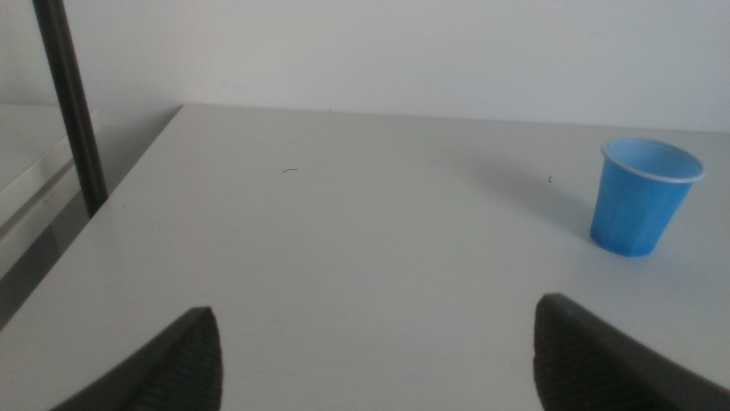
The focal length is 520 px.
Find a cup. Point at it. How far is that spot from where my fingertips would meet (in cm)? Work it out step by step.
Where the fingertips would meet: pixel (386, 332), depth ≈ 11.9 cm
Cup: pixel (641, 194), depth ≈ 38.2 cm
Ahead = object depth - fingertip depth = 38.2 - 11.9 = 26.3 cm
Right of the fingertips ≈ 19.5 cm
Down from the fingertips ≈ -3.9 cm
Total distance = sqrt(ahead^2 + right^2 + down^2) = sqrt(26.3^2 + 19.5^2 + (-3.9)^2) = 33.0 cm
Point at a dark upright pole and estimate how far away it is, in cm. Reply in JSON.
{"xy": [67, 103], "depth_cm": 37.8}
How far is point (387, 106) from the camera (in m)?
0.641
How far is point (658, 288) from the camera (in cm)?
38.3
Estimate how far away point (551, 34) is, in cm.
59.5
